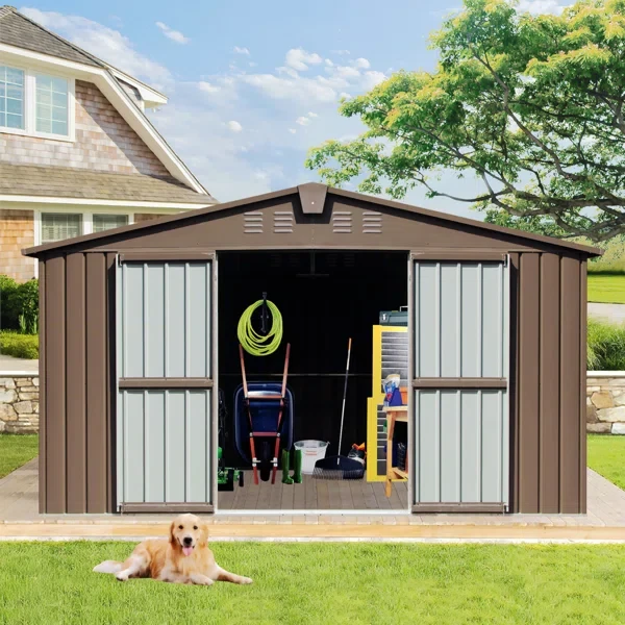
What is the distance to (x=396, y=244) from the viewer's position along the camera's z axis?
285 inches

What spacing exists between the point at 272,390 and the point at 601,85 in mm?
11237

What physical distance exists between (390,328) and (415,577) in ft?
10.7

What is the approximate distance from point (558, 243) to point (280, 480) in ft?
11.6

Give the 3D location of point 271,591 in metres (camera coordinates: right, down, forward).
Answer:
(-0.25, 1.67, 5.47)

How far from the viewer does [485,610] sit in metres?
5.19

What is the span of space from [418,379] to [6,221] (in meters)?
10.2

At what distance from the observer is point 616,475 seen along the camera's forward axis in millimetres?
9453

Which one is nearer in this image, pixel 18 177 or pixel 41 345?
pixel 41 345

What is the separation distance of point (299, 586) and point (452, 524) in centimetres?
192

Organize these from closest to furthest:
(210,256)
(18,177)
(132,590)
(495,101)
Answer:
(132,590)
(210,256)
(18,177)
(495,101)

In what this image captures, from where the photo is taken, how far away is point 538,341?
7.28m

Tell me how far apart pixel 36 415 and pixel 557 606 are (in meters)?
8.91

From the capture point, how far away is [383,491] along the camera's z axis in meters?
8.38

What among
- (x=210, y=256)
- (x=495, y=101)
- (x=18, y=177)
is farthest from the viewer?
(x=495, y=101)

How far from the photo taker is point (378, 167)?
2025 centimetres

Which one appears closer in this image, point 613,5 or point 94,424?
point 94,424

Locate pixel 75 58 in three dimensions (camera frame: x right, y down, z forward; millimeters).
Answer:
(-4262, -4562, 16438)

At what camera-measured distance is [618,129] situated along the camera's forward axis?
19.2 m

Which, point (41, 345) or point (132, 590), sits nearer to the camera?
point (132, 590)

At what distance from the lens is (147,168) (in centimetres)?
1778

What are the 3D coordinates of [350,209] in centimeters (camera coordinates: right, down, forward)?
(30, -81, 725)

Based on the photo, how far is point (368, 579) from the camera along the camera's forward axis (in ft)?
18.7
